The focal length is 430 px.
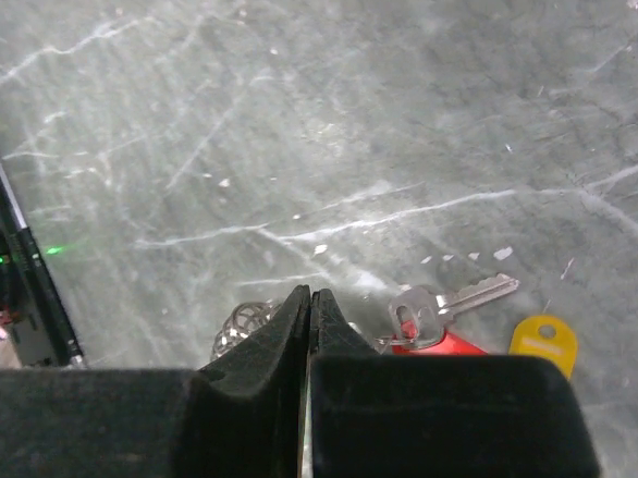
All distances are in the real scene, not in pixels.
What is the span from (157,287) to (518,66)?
237mm

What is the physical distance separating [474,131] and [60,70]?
0.931ft

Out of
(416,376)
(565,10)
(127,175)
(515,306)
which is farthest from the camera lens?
(127,175)

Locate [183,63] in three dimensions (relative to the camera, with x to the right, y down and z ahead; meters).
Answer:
(-0.074, -0.095, 0.235)

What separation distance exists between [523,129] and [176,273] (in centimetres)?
20.7

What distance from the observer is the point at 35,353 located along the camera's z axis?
1.185 ft

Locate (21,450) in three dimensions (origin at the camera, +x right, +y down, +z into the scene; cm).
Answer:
(-2.1, 1.5, 3.1)

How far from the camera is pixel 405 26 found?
168 millimetres

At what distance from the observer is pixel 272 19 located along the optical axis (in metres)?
0.200

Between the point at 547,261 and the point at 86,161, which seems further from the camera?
the point at 86,161

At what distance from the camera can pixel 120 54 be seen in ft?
0.857

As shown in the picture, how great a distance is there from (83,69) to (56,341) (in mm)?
212

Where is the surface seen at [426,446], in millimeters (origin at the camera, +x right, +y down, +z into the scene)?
(8, 15, 30)

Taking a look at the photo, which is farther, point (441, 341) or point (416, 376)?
point (441, 341)

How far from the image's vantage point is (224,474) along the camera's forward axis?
0.039 metres

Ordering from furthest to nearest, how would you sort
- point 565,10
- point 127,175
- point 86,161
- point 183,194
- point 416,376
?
point 86,161
point 127,175
point 183,194
point 565,10
point 416,376

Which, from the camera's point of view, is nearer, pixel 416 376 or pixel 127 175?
pixel 416 376

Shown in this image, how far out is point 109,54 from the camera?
0.267 m

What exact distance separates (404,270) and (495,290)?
1.51 inches

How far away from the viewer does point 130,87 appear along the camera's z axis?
0.858 ft

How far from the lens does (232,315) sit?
235mm

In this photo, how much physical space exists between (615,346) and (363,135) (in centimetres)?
12.6

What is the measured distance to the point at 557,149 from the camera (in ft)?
0.483
